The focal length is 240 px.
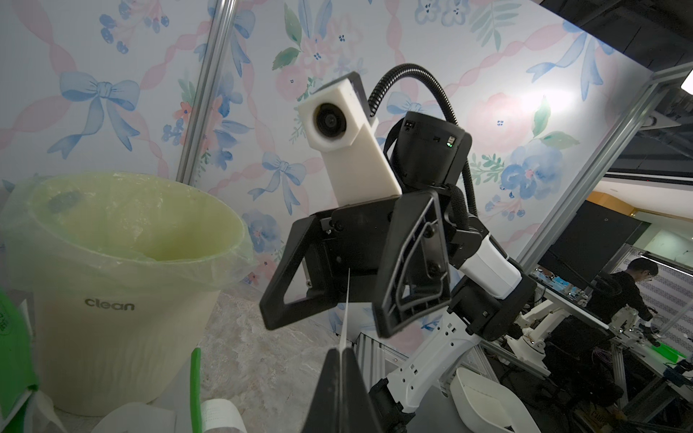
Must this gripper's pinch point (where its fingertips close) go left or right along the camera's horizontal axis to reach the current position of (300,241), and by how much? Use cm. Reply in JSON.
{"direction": "left", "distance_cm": 2.6}

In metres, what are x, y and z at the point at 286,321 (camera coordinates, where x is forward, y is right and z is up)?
(0.134, -0.030, -0.052)

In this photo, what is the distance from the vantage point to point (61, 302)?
28.5 cm

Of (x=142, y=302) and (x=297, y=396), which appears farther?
(x=297, y=396)

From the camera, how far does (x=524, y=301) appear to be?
1.328 feet

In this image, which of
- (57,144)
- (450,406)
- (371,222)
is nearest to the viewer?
(371,222)

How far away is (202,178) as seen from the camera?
2.603 feet

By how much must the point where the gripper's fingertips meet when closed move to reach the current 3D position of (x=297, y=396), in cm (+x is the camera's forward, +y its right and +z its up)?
(45.4, -9.8, -32.1)

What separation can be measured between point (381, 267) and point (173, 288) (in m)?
0.308

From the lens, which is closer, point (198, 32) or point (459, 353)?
point (459, 353)

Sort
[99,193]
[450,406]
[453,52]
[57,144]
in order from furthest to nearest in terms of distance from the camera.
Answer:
[450,406] > [453,52] > [57,144] > [99,193]

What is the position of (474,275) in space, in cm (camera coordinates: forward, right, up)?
(36.1, 19.8, -7.6)

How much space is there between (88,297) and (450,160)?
423mm

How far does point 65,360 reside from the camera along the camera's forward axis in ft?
1.080

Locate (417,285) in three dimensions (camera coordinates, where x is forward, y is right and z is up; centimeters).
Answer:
(14.8, 4.6, -3.7)

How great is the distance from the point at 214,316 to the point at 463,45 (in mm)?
882

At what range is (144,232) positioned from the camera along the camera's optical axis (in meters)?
0.471

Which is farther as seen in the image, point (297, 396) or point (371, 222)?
point (297, 396)

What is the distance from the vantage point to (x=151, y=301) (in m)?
0.313

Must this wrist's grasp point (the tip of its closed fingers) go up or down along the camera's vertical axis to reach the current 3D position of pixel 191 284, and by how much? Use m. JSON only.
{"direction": "down", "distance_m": 0.026}

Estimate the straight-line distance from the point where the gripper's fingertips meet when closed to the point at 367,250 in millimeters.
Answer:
87

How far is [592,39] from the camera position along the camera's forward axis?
1.793ft

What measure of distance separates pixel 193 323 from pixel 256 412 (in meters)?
0.231

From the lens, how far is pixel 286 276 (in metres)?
0.138

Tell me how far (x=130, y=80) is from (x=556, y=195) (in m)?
1.062

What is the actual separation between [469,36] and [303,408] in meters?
0.884

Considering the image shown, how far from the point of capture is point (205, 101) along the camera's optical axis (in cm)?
70.9
